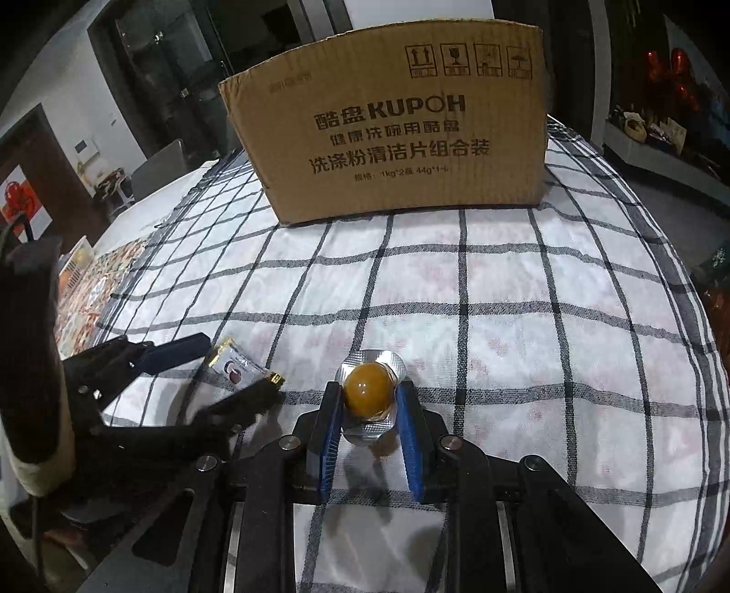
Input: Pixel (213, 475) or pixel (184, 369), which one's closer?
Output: Pixel (213, 475).
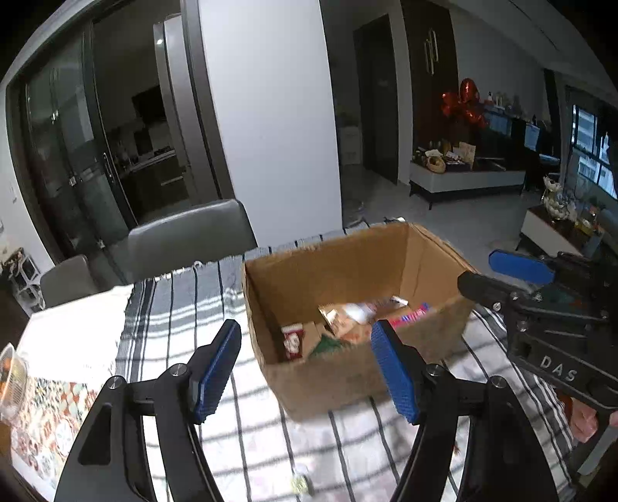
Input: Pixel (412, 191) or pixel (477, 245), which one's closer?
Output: Pixel (477, 245).
